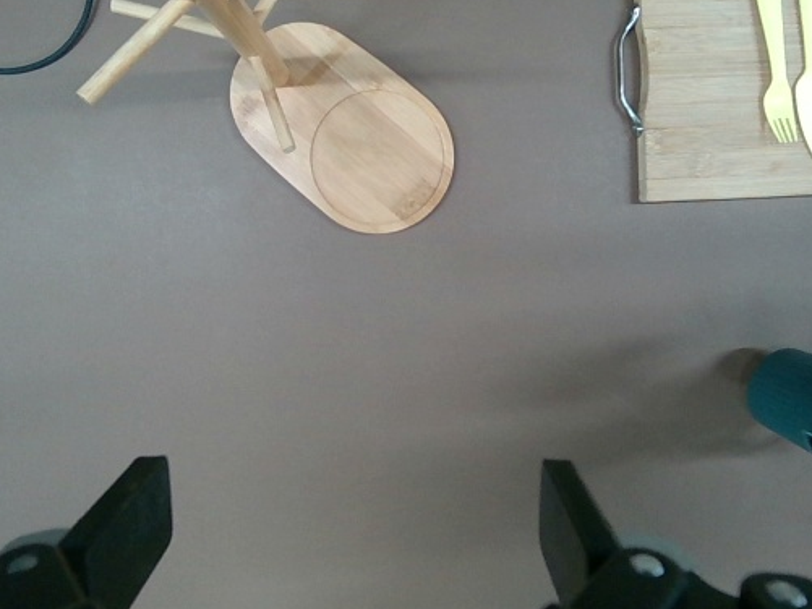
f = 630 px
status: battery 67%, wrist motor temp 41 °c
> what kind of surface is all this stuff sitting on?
a plain grey flat surface
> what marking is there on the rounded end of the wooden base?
a thin circular outline
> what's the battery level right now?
67%
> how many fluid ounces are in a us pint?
there are 16 us fluid ounces in a us pint.
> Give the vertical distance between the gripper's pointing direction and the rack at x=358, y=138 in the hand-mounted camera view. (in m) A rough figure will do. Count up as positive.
+0.13
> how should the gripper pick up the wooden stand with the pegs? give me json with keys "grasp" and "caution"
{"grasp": "close the fingers around the thick upright post", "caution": "avoid bumping the pegs and keep it level so it doesn't tip"}
